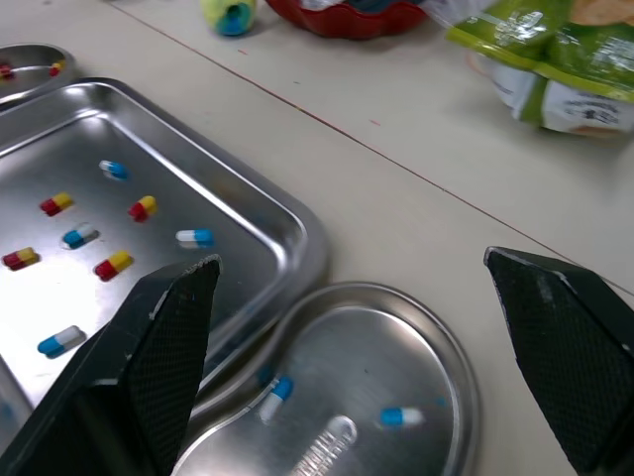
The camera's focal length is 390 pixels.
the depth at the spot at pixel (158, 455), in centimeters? I'd say 6.4 cm.
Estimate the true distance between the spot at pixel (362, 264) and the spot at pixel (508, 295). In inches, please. That's roughly 5.9 in.
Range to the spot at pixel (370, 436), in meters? That's 0.184 m.
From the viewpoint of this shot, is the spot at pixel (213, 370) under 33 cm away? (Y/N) Y
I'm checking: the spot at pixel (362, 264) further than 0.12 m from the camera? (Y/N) Y
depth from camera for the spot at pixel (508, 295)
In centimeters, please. Roughly 9.2 cm.
